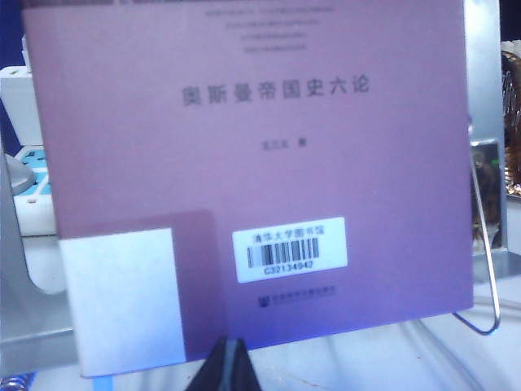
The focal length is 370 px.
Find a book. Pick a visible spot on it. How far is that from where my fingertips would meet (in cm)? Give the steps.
Where the fingertips would meet: pixel (231, 344), depth ≈ 9.5 cm
Book: pixel (245, 163), depth ≈ 12.1 cm
Forward = object depth - fingertip depth = 12.1 - 9.5 = 2.6 cm
Right of the fingertips ≈ 0.2 cm
Down from the fingertips ≈ -4.9 cm
Total distance = √(forward² + right² + down²) = √(2.6² + 0.2² + (-4.9)²) = 5.6 cm
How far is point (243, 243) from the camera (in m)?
0.122
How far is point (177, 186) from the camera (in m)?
0.119
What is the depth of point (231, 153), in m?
0.121
